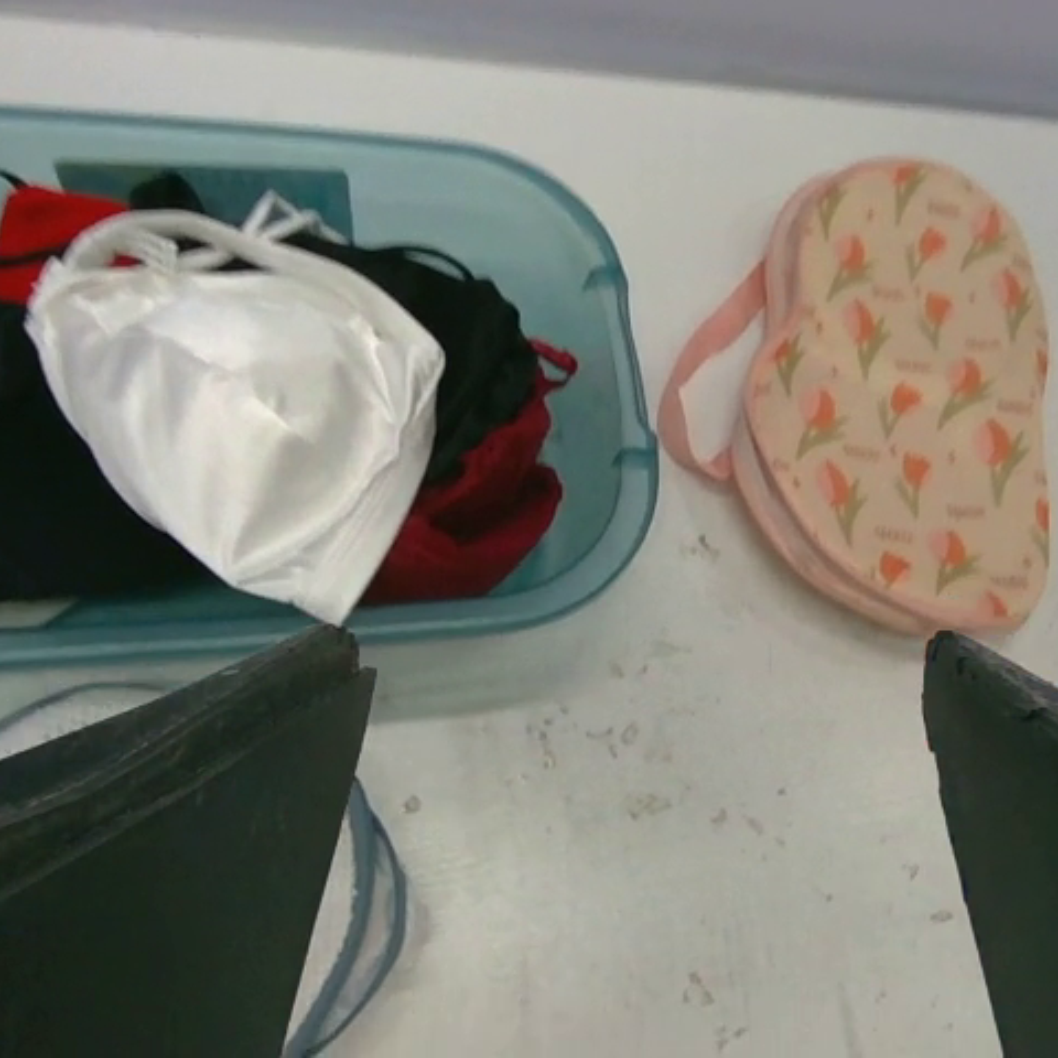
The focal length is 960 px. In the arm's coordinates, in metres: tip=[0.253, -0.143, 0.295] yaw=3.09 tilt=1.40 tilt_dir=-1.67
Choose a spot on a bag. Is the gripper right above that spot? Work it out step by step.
Bag: at (880, 461)
Spot straight below the gripper: (471, 903)
Gap right in the picture ~ 0.189 m
Gap up in the picture ~ 0.231 m
Picture right, in the arm's axes = (cos(yaw), sin(yaw)) = (cos(3.09), sin(3.09)) = (-0.999, 0.052)
Picture up, in the arm's axes = (-sin(yaw), cos(yaw)) = (-0.052, -0.999)
Move = gap right * picture right + gap up * picture up = 0.189 * (-0.999, 0.052) + 0.231 * (-0.052, -0.999) = (-0.201, -0.221) m
Goal = tip + move = (0.253, -0.143) + (-0.201, -0.221) = (0.052, -0.364) m
Length of the move = sqrt((-0.201)**2 + (-0.221)**2) = 0.299 m
Lined up (within 0.02 m)? 0.299 >= 0.02, so no
